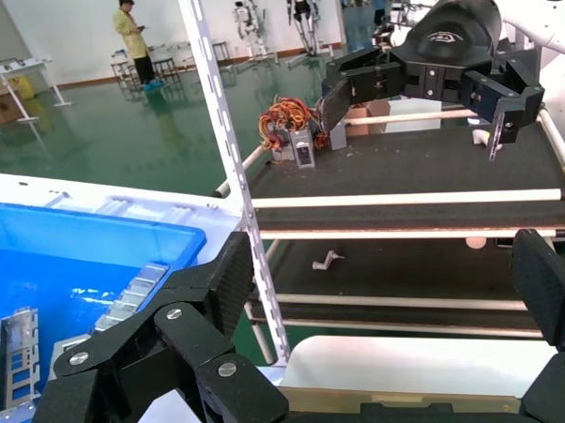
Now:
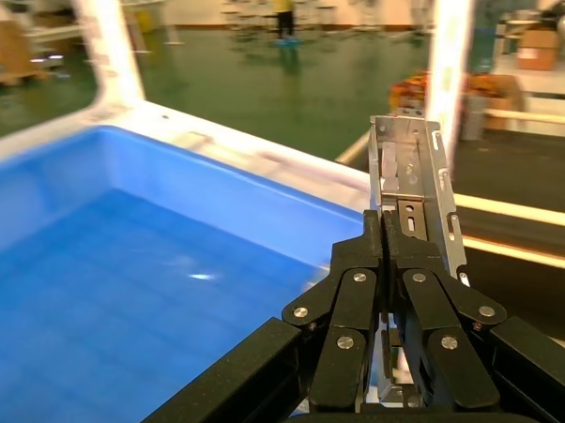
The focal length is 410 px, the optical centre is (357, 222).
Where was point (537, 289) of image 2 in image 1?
[419, 262]
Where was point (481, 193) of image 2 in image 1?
[341, 192]
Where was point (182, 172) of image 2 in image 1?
[30, 222]
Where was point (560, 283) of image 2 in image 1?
[438, 253]
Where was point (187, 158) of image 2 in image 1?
[30, 211]
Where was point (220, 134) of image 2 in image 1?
[75, 189]
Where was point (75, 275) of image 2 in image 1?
out of view
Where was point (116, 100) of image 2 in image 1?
out of view
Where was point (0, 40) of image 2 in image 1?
out of view
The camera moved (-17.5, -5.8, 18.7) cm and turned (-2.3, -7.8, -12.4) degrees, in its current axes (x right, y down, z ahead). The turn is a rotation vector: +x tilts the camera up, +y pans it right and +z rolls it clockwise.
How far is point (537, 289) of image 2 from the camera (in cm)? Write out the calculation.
In image 1: (419, 262)
Lens distortion: small
With the camera's turn undone = (419, 262) rotated by (2.3, 7.8, 12.4) degrees = (468, 265)
Parallax in x = 468 - 537 = -69 px
Pixels from centre = 468 - 357 = 111 px
Depth = (focal length · move right - pixels from centre · move ahead) / parallax = (410 · (-17.5) - 111 · 18.7) / (-69) = (-7175 - 2075.7) / (-69) = -9250.7 / (-69) = 134.1 cm
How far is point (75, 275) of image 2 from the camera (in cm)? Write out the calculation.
In image 1: out of view, so can't triangulate
Depth by eye ≈ 35.0 cm
